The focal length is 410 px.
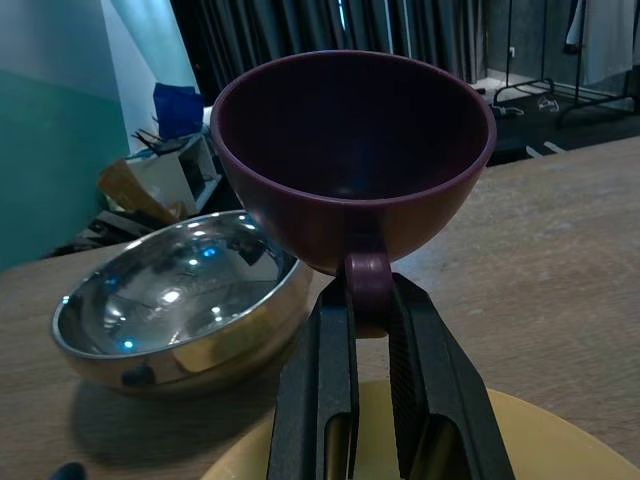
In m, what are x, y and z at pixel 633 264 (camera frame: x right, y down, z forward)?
(0.207, 0.020, 0.266)

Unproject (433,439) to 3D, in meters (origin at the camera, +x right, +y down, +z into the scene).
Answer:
(0.019, 0.035, 0.069)

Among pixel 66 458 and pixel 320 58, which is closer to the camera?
pixel 320 58

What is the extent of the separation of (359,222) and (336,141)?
0.237 ft

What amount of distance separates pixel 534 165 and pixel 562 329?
265mm

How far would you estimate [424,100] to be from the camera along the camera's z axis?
0.481 feet

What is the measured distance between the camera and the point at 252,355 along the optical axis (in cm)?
22.5

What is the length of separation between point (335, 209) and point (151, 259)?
0.816 feet

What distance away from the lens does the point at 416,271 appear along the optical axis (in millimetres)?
315

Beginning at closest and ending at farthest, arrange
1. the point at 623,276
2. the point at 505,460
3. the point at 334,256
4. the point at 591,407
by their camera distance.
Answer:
1. the point at 505,460
2. the point at 334,256
3. the point at 591,407
4. the point at 623,276

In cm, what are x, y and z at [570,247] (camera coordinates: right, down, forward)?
(18.5, 0.9, 29.8)

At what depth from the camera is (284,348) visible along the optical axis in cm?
25.7

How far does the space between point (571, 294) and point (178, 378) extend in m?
0.241

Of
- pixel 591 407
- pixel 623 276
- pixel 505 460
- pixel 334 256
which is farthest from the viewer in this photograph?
pixel 623 276

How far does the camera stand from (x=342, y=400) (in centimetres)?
6.6

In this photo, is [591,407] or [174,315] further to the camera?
[174,315]

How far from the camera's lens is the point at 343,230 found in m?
0.103

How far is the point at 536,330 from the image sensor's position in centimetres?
23.5

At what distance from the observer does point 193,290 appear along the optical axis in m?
0.301

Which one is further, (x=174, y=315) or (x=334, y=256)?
(x=174, y=315)

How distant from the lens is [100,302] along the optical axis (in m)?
0.273

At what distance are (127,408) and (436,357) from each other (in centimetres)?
24.7

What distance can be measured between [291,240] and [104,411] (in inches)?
8.87
